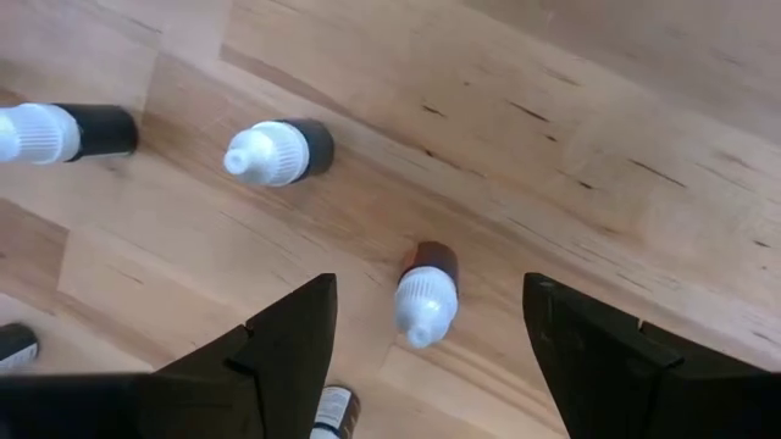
Q1. To reach the small bottle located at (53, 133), what x, y, z offset in metres should be added to the fingertip position? Axes are the camera's: x right, y down, z forward.
A1. (-0.111, -0.045, 0.005)

